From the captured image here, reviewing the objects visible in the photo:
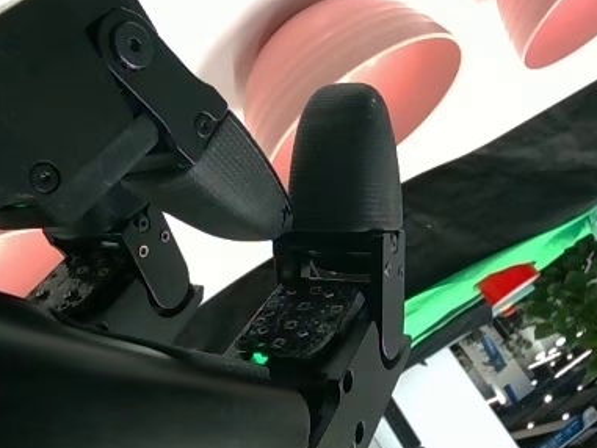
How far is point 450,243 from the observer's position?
0.915 m

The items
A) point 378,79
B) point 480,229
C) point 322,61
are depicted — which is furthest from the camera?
point 480,229

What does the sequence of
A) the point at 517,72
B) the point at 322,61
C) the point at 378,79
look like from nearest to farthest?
1. the point at 322,61
2. the point at 378,79
3. the point at 517,72

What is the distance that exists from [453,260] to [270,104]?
0.657 m

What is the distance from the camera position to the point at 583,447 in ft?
16.352

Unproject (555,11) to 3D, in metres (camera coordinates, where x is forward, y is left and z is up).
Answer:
(0.405, -0.171, 0.141)

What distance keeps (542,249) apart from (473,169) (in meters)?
0.191

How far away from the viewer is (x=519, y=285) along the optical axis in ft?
3.205

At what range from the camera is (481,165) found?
95.1cm

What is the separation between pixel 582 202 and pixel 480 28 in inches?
23.05

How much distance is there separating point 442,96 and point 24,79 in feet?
1.060

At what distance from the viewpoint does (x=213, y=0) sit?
26.9cm

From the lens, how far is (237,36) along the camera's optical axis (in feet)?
0.982

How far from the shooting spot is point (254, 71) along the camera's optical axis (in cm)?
32.1

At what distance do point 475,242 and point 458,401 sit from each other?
1.216 metres

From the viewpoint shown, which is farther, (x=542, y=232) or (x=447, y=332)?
(x=447, y=332)

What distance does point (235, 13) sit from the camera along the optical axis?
284 mm

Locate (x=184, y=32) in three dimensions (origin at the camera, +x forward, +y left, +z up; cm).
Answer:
(27.6, 5.0, 8.4)

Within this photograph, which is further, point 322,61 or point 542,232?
point 542,232

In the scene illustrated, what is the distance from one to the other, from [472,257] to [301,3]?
672 millimetres

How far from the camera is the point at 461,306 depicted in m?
1.096

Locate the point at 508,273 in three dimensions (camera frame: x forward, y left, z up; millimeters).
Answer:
(987, -341, -80)

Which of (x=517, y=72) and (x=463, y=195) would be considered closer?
(x=517, y=72)
